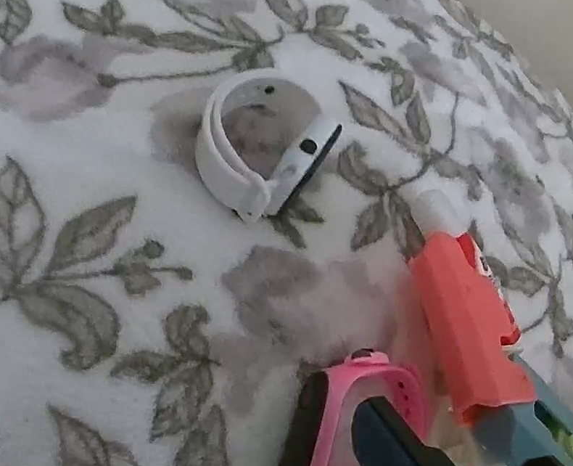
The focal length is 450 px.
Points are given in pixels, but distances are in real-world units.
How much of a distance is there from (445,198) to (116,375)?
0.17 meters

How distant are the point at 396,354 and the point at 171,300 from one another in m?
0.09

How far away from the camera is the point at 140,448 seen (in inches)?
4.57

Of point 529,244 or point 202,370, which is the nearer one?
point 202,370

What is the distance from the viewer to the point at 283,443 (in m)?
0.14

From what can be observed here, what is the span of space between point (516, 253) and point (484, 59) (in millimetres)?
166

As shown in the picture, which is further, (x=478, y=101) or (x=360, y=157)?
(x=478, y=101)

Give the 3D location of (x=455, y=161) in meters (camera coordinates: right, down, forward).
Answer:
(0.093, -0.039, 0.228)

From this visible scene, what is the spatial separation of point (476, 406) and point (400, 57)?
199 mm

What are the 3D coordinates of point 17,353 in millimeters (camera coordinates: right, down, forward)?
(-79, 36, 112)

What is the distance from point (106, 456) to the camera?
0.11 meters

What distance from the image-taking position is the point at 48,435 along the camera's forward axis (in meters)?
0.11

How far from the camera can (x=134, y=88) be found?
0.17 metres

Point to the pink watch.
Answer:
(344,449)

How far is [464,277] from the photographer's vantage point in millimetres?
154

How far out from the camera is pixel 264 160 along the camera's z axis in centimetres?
17.5

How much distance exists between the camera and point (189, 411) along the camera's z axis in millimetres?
127

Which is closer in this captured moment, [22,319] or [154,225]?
[22,319]
